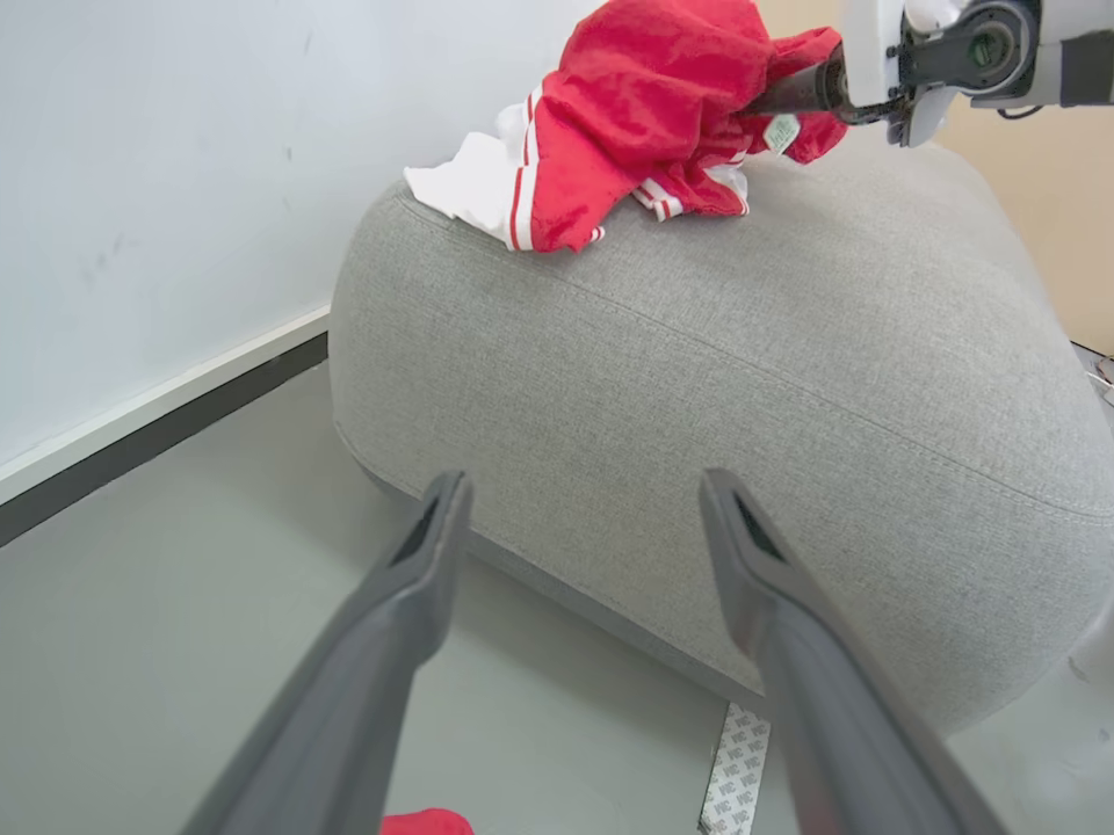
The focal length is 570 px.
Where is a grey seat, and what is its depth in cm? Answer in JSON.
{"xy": [758, 383], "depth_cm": 32.2}
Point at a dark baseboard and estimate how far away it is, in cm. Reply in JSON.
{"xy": [60, 488], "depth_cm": 48.7}
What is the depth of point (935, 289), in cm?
37.9
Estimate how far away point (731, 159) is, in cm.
39.3
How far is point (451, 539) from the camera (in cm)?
9.2
